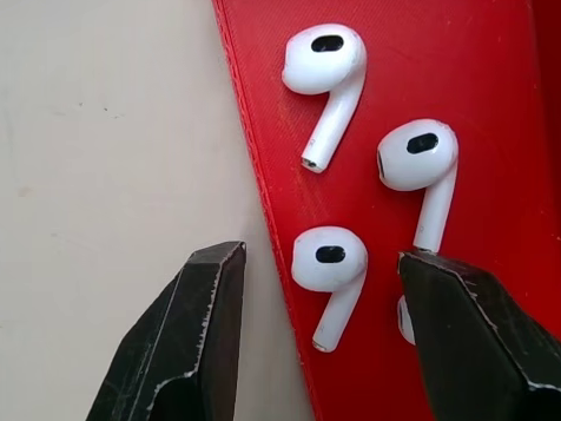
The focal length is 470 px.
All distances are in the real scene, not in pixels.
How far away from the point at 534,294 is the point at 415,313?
0.124ft

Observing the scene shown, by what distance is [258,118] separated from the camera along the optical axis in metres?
0.111

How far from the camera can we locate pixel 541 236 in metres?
0.115

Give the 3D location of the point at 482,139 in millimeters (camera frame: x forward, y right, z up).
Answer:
(112, 49, 17)

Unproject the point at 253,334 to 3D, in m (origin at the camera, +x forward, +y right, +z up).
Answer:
(0.117, -0.007, -0.031)

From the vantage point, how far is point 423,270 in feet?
0.313

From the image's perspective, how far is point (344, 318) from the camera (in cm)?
10.8

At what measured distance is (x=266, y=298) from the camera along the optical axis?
4.56 inches

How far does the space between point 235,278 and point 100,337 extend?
46 millimetres

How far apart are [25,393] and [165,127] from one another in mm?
80

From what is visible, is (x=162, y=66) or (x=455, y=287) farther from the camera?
(x=162, y=66)

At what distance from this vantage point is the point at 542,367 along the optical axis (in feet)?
0.197

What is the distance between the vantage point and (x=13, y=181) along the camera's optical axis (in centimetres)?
11.7

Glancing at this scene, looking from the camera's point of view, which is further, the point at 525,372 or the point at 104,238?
the point at 104,238

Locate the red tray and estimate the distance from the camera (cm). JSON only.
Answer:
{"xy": [483, 92], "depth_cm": 11.2}

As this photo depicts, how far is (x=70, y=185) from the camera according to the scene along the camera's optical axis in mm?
117

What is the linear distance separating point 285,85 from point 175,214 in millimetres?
41
